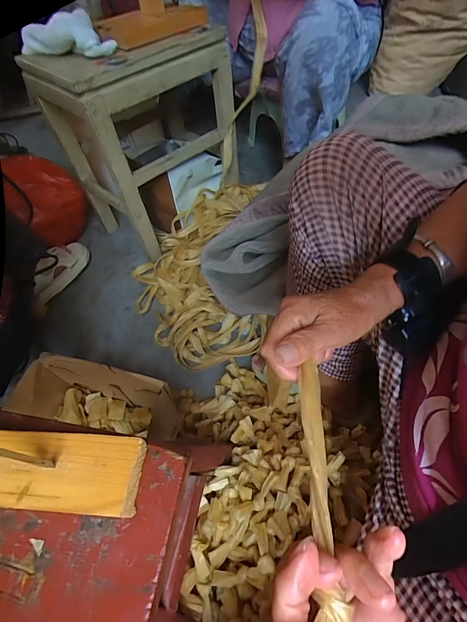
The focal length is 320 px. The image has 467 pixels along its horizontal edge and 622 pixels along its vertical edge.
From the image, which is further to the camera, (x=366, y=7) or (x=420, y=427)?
(x=366, y=7)

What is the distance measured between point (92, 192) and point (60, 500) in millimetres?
839

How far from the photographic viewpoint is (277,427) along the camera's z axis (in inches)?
21.57

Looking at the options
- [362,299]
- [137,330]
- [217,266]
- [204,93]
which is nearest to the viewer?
[362,299]

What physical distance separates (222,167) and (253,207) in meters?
0.292

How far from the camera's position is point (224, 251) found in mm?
717

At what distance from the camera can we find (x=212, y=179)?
910mm

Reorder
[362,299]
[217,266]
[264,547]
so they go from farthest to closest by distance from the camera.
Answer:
[217,266] > [264,547] > [362,299]

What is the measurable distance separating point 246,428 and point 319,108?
2.252ft

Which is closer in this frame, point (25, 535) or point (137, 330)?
point (25, 535)

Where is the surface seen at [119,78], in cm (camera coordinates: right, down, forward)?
(-19.8, -40.4, 55.9)

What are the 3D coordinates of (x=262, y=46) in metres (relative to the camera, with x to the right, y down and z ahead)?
(0.070, -0.638, 0.775)

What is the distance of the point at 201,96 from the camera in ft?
3.334

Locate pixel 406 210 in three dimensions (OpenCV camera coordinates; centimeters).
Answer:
(17.9, -10.4, 33.3)

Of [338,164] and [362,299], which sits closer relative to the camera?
[362,299]

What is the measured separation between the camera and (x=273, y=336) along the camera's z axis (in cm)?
25.7

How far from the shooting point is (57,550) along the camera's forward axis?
0.646 ft

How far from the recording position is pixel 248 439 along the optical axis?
1.702 feet

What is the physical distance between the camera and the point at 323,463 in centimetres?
20.2

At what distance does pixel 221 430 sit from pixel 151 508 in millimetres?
380

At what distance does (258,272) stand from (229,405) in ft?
0.934

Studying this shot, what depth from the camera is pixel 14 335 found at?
0.726 metres

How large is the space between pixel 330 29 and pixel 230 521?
84.5cm
